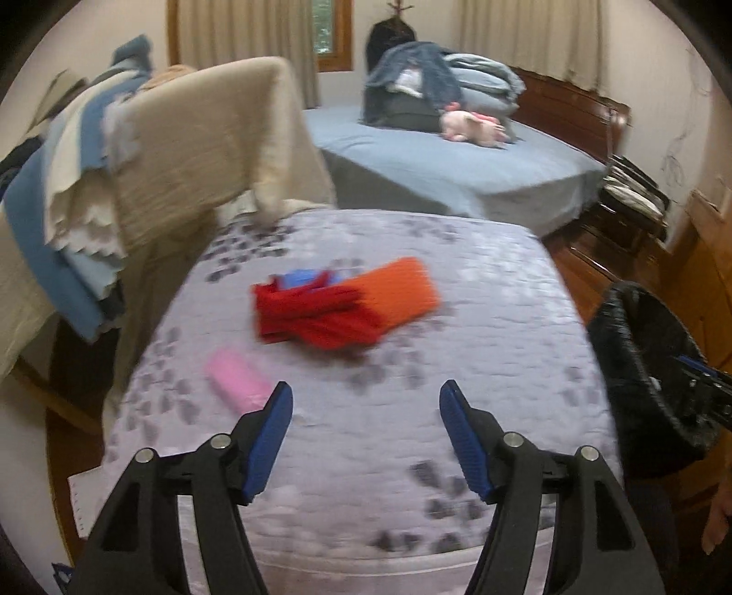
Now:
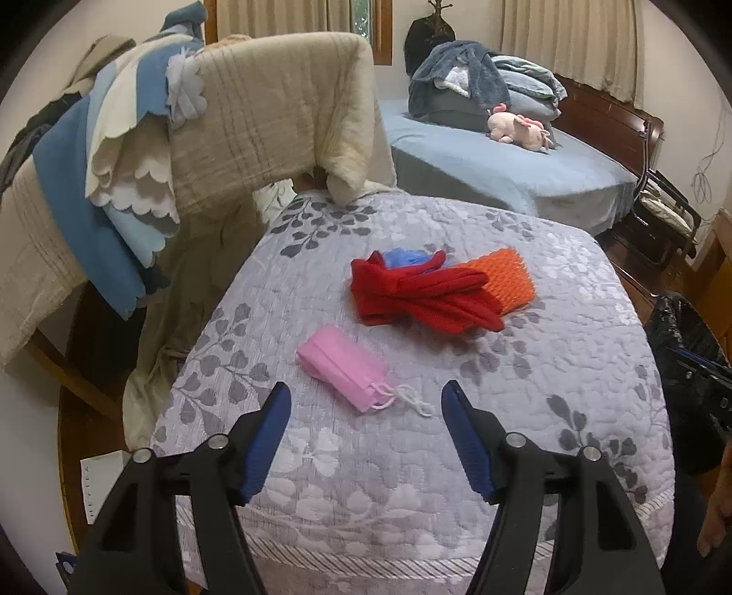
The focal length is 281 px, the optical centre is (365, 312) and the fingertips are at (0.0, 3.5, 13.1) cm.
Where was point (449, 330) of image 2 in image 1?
[325, 346]
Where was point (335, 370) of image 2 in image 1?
[228, 385]
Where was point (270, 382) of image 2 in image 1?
[190, 395]
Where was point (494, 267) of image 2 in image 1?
[392, 279]
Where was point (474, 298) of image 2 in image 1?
[351, 314]
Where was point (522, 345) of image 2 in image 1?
[419, 355]
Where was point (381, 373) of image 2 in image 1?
[261, 387]
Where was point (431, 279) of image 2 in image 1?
[309, 299]
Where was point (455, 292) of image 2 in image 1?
[332, 310]
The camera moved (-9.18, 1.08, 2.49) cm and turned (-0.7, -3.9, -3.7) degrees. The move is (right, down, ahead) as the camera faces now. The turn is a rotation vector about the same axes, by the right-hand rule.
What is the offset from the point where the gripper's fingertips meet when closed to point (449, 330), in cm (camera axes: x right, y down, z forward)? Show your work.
In image 1: (325, 346)
Lens distortion: small
With the camera's turn undone = (325, 346) rotated by (0.7, 3.9, 3.7) degrees = (342, 340)
Disparity in x = 342 − 449 = -107 px
Pixels from centre = 342 − 365 = -23 px
Depth = (focal length × move right − pixels from centre × move ahead) / disparity = (281 × (-9.18) − (-23) × 2.49) / (-107) = (-2579.58 − (-57.27)) / (-107) = -2522.31 / (-107) = 23.6 cm
Right of the camera ≈ 7.3 cm
Down from the camera ≈ 1.6 cm
Offset = (right, down, depth) − fingertips = (7.3, 1.6, 23.6) − (0.0, 3.5, 13.1) = (7.3, -1.9, 10.5) cm
Would closing now pinch that exact spot? no
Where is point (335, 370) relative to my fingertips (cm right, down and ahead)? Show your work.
In image 1: (228, 385)
Lens distortion: too large to triangulate
Depth ≈ 21.7 cm
Right of the camera = (x − centre x) × depth / focal length = (335 − 365) × 21.7 / 281 = -2.3 cm
Down from the camera = (y − centre y) × depth / focal length = (370 − 312) × 21.7 / 281 = 4.5 cm
Offset = (right, down, depth) − fingertips = (-2.3, 4.5, 21.7) − (0.0, 3.5, 13.1) = (-2.3, 1.0, 8.6) cm
Would closing now pinch that exact spot? no
